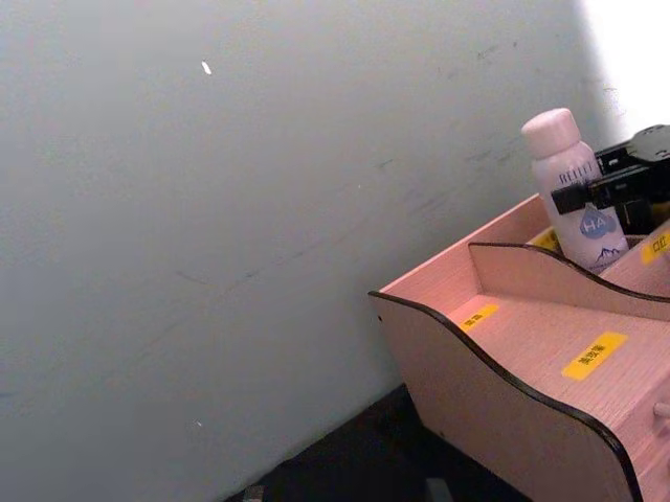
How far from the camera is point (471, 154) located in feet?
1.798

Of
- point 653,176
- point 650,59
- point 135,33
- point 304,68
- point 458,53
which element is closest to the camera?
point 653,176

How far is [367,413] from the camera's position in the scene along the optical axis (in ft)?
1.584

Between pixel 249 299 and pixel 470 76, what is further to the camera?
pixel 470 76

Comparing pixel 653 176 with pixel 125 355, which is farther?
pixel 125 355

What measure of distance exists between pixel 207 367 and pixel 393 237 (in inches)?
10.04

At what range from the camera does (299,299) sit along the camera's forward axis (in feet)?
1.506

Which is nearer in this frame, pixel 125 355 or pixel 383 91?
pixel 125 355

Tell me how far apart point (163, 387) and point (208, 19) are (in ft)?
1.194

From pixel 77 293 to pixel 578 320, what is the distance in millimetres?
427

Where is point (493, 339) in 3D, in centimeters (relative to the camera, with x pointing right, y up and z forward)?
(13.3, -8.1, 35.0)

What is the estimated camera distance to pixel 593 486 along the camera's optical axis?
0.230 meters

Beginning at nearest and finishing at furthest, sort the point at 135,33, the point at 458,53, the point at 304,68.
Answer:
the point at 135,33, the point at 304,68, the point at 458,53

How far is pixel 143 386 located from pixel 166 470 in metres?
0.096

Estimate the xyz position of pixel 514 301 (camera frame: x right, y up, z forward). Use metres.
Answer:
(0.167, -0.054, 0.387)

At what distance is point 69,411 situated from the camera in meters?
0.379

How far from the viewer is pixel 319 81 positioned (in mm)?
444

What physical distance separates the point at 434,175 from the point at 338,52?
0.187m

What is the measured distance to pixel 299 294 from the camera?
1.504ft

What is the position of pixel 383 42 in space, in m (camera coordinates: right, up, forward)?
(0.054, 0.234, 0.474)

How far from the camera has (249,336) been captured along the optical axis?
0.441 metres

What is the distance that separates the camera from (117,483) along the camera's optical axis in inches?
15.86

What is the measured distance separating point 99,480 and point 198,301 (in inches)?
7.66
